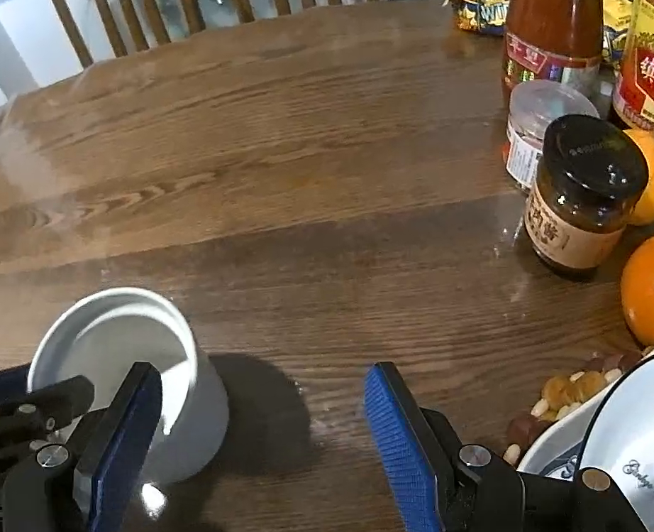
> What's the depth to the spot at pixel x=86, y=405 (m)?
0.160 m
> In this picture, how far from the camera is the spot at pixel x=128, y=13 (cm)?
88.8 cm
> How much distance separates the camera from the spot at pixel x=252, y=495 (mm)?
176 mm
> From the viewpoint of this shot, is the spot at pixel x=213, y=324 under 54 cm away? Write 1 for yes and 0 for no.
1
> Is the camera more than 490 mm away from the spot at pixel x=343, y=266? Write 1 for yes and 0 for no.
0
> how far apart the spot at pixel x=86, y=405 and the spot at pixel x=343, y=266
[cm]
14.9 cm
